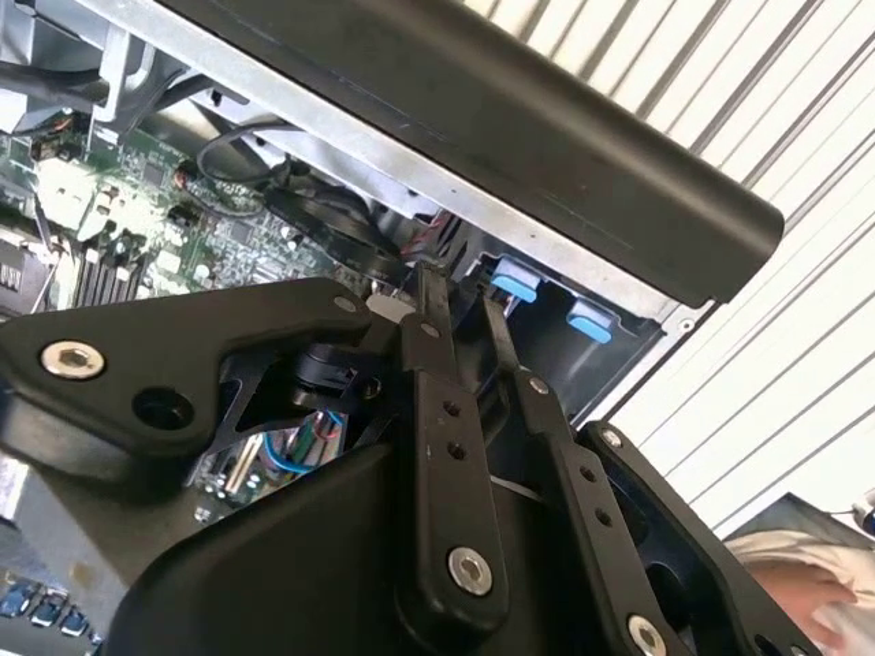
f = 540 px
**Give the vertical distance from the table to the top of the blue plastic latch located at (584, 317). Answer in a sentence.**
It reaches 15.2 cm.

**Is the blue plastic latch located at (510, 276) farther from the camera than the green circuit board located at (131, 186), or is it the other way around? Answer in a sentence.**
The green circuit board is the farther one.

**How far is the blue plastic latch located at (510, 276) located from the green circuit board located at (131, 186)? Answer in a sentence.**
It's about 26.8 cm.

